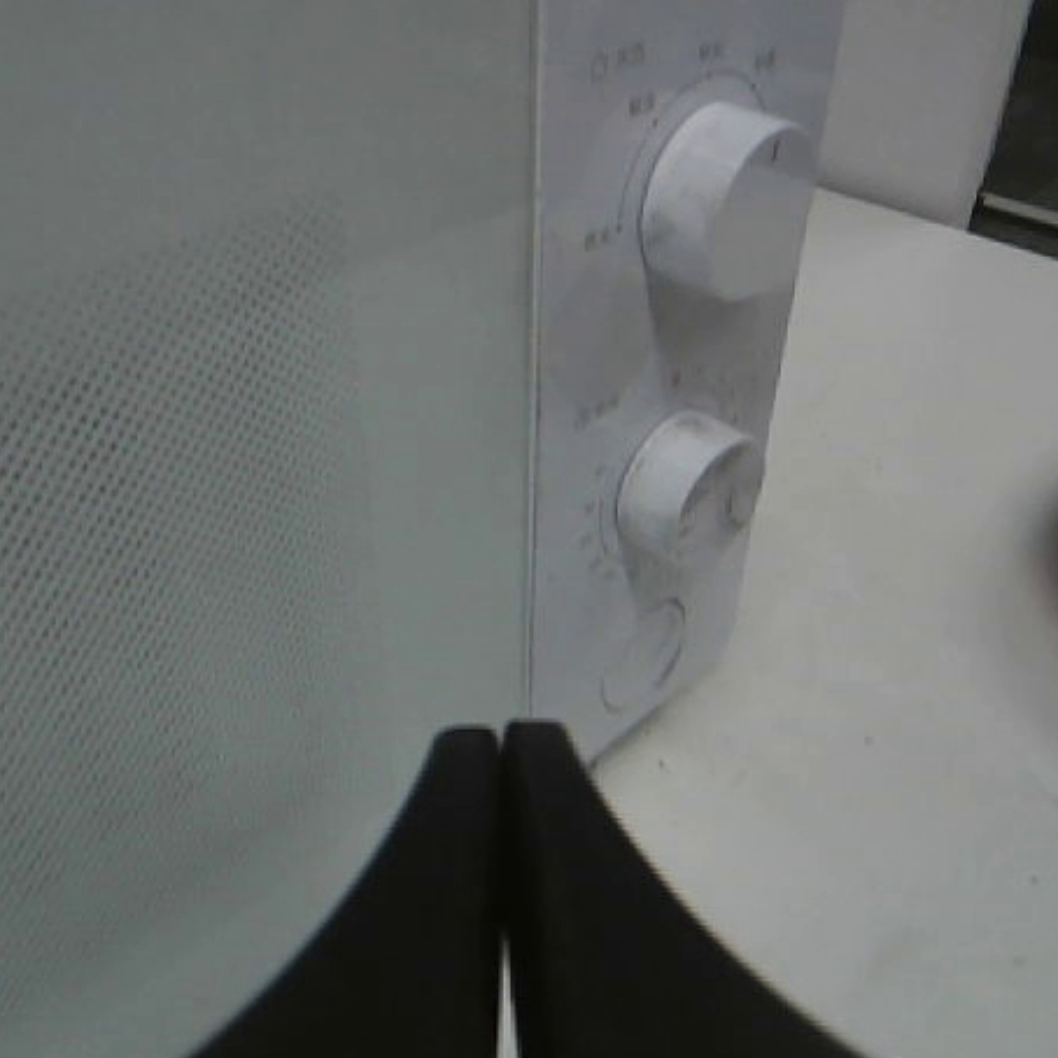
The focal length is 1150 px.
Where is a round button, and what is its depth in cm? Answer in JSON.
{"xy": [728, 201], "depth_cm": 24.0}
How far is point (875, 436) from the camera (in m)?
0.508
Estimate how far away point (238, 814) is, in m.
0.229
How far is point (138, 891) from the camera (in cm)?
21.6
